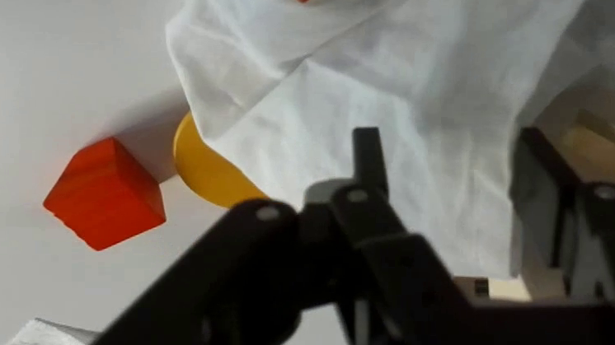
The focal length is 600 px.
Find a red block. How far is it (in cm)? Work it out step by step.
Pixel: (106, 198)
Edges: (69, 162), (139, 232)
Size in pixels = √((139 - 69)² + (232 - 162)²) = 99 px
Actual size ≈ 4.9 cm
Distance = focal length · actual size / size in pixels = 600 · 4.9 / 99 = 29.7 cm
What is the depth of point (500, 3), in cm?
17.1
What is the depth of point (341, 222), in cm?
11.7
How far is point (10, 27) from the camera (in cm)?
26.2
